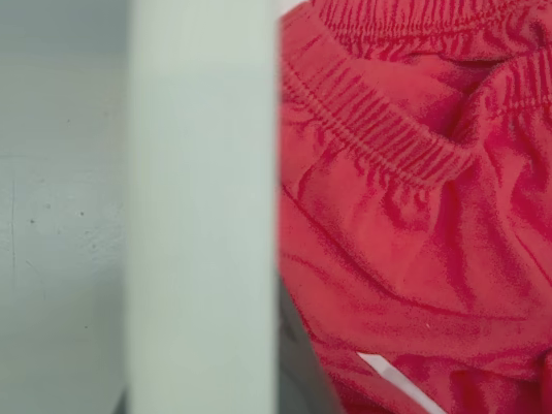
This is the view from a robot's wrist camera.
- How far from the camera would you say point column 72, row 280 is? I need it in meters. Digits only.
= 0.187
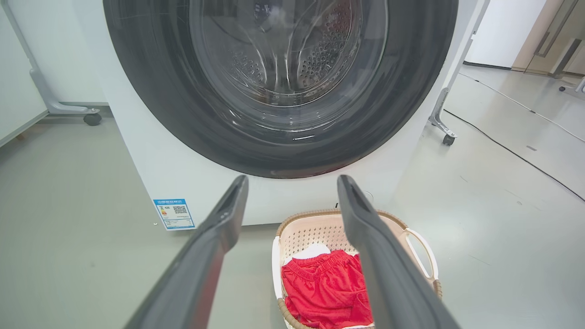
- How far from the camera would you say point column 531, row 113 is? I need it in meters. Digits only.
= 1.562
